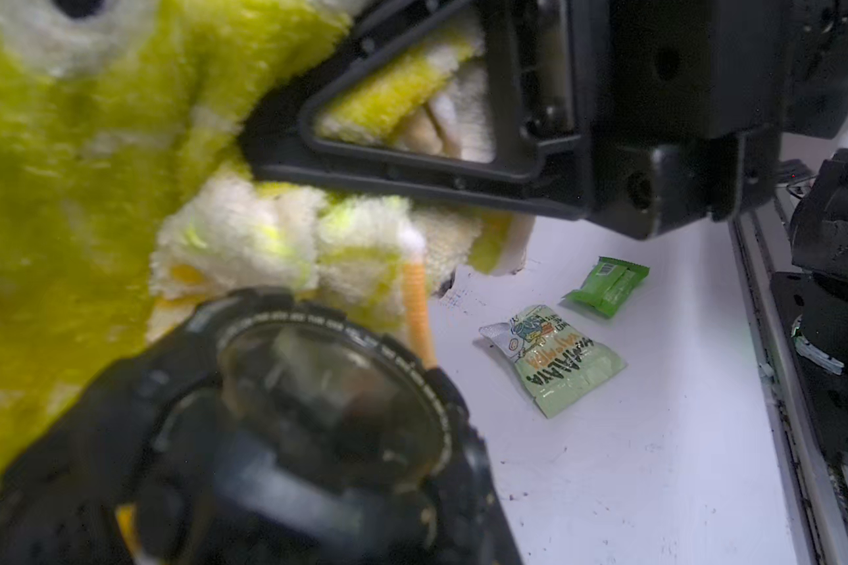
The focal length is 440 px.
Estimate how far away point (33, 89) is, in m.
0.068
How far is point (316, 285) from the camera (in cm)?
9.6
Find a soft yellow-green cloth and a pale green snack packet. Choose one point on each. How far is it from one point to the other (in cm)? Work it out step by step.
Soft yellow-green cloth: pixel (41, 202), depth ~ 7.9 cm
Pale green snack packet: pixel (563, 364), depth ~ 38.4 cm
Difference in the image plane ~ 20.9 cm
Depth difference = 38.4 - 7.9 = 30.5 cm
Distance = sqrt(difference in the image plane**2 + depth difference**2) = sqrt(20.9**2 + 30.5**2) = 37.0 cm
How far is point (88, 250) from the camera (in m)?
0.087
